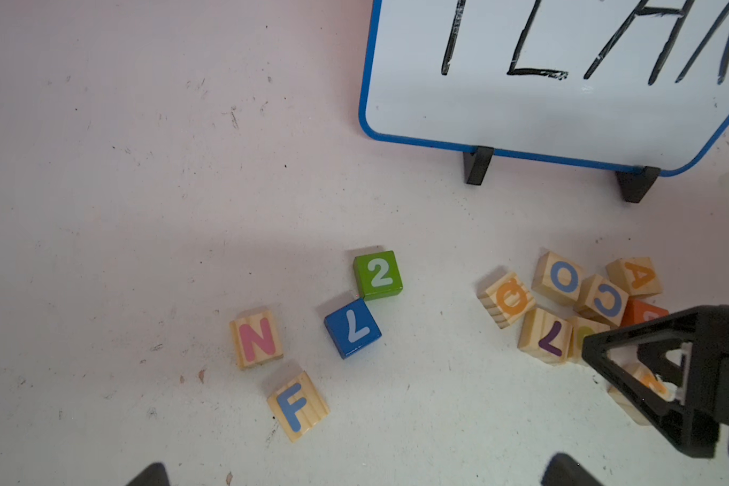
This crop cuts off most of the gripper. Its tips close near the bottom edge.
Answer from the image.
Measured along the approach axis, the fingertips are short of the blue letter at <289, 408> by 10 cm.
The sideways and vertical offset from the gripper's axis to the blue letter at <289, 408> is 3 cm left and 8 cm down.
